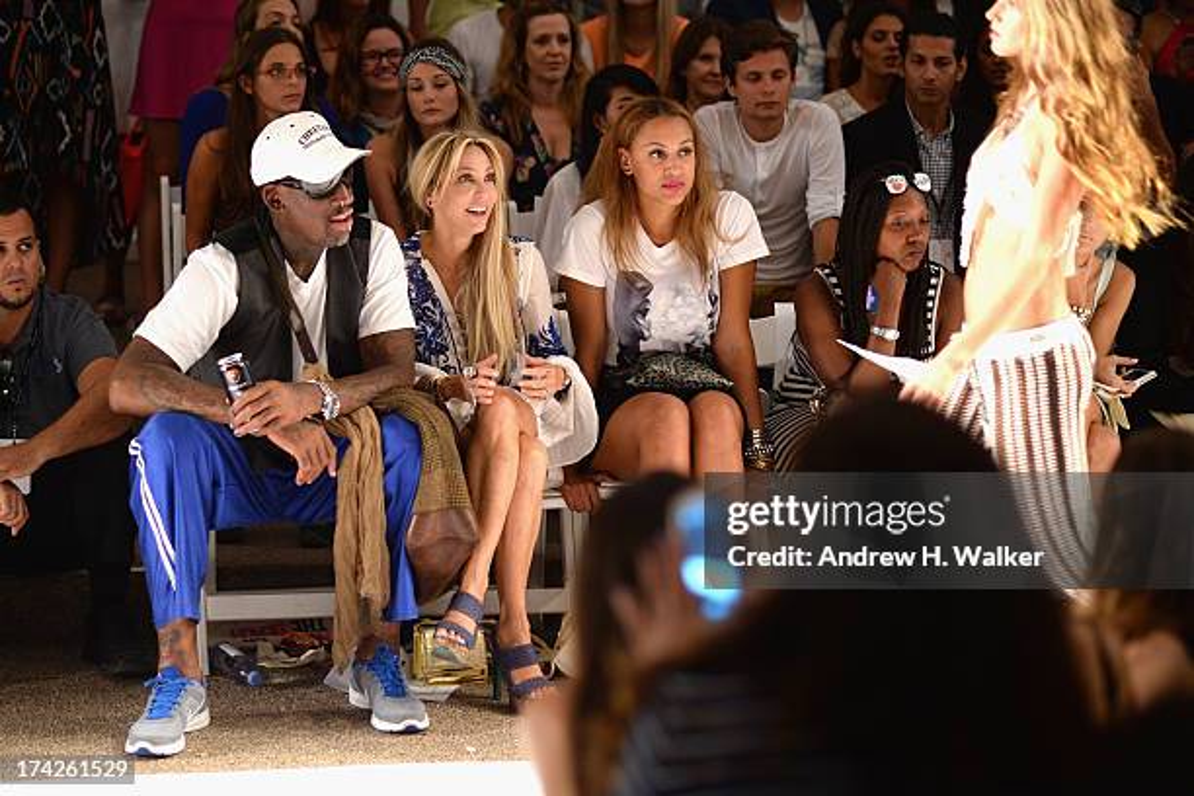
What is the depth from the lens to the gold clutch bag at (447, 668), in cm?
914.1
